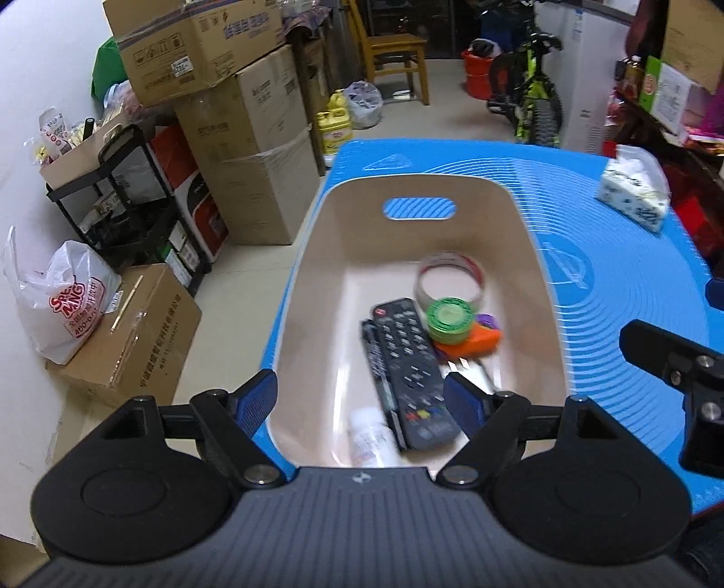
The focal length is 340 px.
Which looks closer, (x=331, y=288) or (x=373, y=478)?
(x=373, y=478)

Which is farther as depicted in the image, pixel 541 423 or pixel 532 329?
pixel 532 329

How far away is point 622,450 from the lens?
53 millimetres

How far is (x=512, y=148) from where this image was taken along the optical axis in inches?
23.32

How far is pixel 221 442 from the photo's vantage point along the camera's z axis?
6.7 centimetres

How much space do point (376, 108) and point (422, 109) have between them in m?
0.368

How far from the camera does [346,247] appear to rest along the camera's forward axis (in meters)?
0.407

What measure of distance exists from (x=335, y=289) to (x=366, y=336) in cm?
7.0

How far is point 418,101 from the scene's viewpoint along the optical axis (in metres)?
1.930

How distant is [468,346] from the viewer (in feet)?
1.044

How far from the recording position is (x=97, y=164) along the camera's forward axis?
0.591m

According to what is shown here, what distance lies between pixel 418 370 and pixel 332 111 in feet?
4.650

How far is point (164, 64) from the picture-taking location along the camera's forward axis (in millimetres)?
571

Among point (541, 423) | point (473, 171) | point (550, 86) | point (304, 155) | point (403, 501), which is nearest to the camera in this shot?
point (403, 501)

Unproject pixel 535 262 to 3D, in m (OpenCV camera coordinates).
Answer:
(0.145, -0.027, 0.262)

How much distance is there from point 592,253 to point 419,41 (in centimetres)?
181.6

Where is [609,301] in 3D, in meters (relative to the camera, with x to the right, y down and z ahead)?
(0.316, 0.010, 0.353)

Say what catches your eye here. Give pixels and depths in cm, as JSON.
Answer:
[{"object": "blue mat", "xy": [602, 326], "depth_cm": 33.4}, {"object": "beige plastic bin", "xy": [317, 253], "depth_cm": 32.6}, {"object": "long black remote", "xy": [414, 378], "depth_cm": 30.6}, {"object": "flat green round tin", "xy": [448, 320], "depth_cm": 32.1}, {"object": "dark pen", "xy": [376, 358], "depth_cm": 33.7}, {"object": "white bottle", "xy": [371, 437], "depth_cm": 26.8}]
